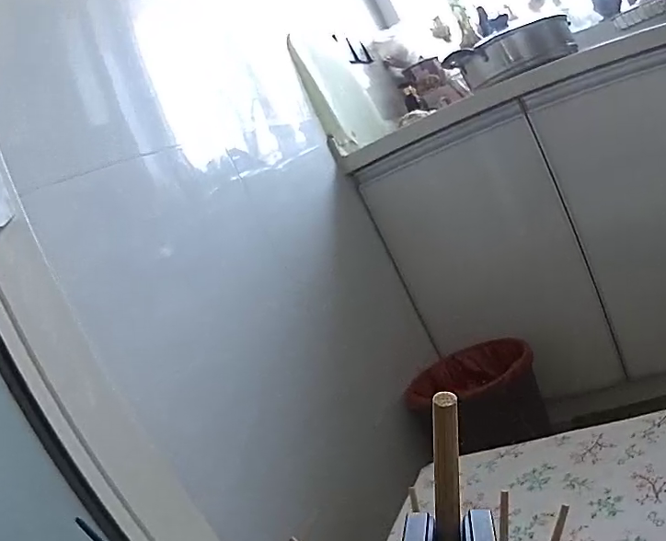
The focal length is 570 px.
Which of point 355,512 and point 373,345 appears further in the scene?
point 373,345

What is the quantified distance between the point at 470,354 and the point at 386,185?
406 mm

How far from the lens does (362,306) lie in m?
1.11

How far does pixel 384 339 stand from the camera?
1.13m

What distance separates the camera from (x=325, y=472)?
0.85 meters

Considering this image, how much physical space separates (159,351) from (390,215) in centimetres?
67.6

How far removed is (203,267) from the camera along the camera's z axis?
2.649 ft

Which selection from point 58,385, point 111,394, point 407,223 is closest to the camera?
point 58,385

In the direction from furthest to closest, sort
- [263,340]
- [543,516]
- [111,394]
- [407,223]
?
[407,223], [263,340], [543,516], [111,394]

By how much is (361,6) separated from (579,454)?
1523 mm

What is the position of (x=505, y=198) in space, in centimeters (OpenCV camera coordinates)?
(34.0, -15.2, 110.5)

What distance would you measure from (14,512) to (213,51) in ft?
2.80

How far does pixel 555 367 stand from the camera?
1.16 m

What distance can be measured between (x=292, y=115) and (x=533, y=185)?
503mm

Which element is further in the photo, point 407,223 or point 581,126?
point 407,223

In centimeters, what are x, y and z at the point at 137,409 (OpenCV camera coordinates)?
(-23.6, 15.3, 63.1)

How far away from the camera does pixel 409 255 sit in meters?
1.24

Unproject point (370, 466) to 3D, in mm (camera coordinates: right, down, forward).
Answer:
(60, 338, 944)

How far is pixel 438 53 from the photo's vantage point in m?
1.64

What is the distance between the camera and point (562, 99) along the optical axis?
99.3cm

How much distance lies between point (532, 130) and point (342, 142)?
0.41m

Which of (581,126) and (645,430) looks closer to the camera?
(645,430)

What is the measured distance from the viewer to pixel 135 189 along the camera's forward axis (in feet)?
2.45
